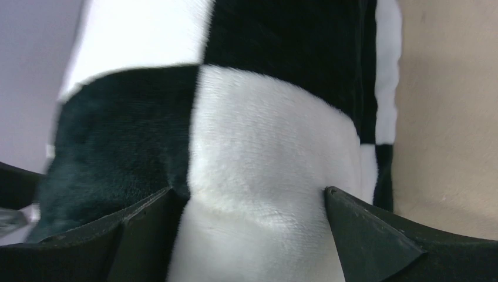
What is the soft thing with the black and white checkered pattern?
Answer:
A piece of fabric
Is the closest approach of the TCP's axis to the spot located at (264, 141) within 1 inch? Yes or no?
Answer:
No
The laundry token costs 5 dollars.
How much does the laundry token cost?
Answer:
The laundry token costs 5 dollars.
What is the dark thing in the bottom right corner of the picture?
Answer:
A gripper finger
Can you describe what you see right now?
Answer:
I see a close-up of black and white checked fabric between two dark gripper fingers, with a plain tan surface to the right.
